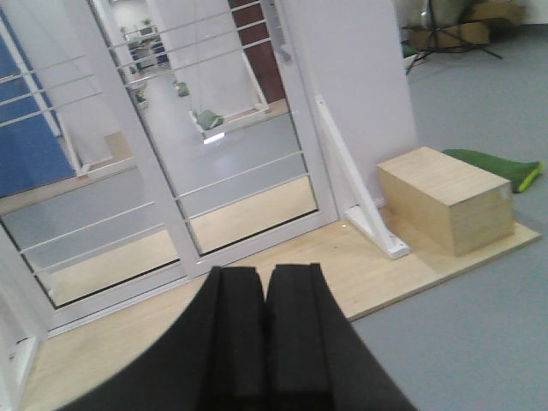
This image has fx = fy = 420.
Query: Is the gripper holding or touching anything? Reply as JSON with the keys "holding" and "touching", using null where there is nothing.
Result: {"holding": null, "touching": null}
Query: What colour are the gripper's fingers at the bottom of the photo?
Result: The gripper's fingers are black.
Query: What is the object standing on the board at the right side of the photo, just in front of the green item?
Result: It is a plain box-shaped block that looks like wood.
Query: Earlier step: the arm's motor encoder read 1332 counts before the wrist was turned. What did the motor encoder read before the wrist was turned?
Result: 1332 counts
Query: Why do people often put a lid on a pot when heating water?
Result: A lid keeps heat in, so the water boils sooner.
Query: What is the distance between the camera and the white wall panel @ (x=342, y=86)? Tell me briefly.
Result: Somewhere near 170cm.
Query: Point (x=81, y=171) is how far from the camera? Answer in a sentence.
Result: It's 156cm away.
